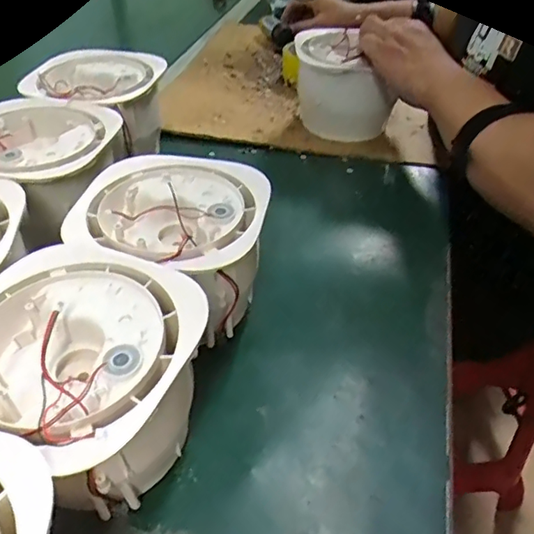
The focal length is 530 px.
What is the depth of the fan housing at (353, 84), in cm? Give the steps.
Endpoints: (344, 29), (345, 142)
Real size ≈ 15.2 cm
Size in the image = √((345 − 344)² + (142 − 29)²) = 113 px
Distance = focal length × real size ÷ size in the image = 530 × 15.2 ÷ 113 = 71.3 cm
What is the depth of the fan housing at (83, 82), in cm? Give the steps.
Endpoints: (16, 88), (158, 88)
Real size ≈ 16.0 cm
Size in the image = 158 − 16 = 142 px
Distance = focal length × real size ÷ size in the image = 530 × 16.0 ÷ 142 = 59.7 cm
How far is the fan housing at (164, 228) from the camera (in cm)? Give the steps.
Endpoints: (89, 185), (251, 302)
Real size ≈ 16.3 cm
Size in the image = √((251 − 89)² + (302 − 185)²) = 200 px
Distance = focal length × real size ÷ size in the image = 530 × 16.3 ÷ 200 = 43.2 cm
